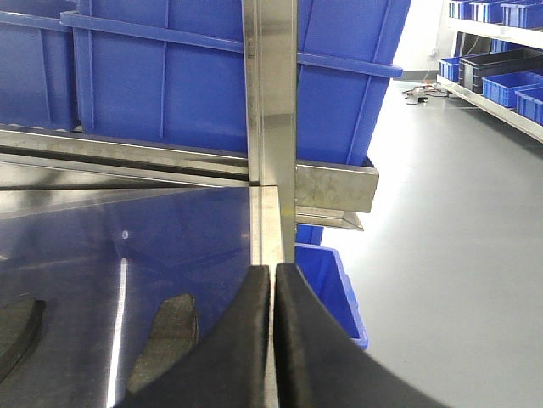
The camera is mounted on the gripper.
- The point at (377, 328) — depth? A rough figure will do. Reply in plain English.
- Around 62 inches.
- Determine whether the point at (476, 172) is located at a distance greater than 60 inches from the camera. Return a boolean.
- True
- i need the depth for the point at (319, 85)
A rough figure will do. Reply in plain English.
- It's about 24 inches away.
